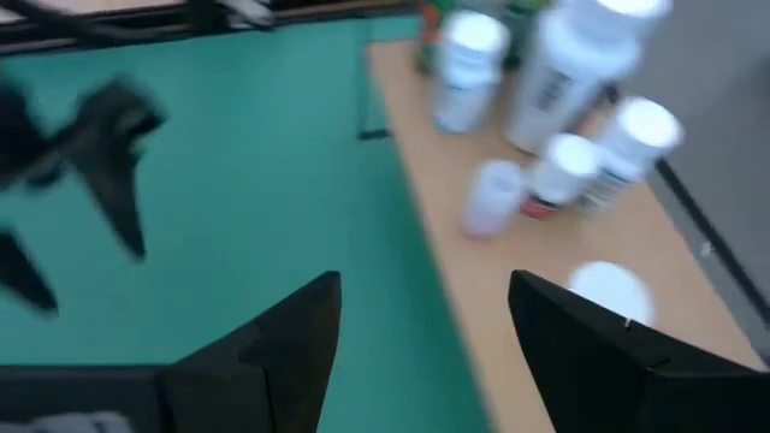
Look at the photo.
<question>If the image were flipped top to bottom before planning, on which side, left or right, would the white bottle at [586, 46] appear?</question>
<answer>right</answer>
<question>Which side of the white bottle at [586, 46] is its far side from the gripper, right or left, as the camera sees it?</question>
<answer>right</answer>
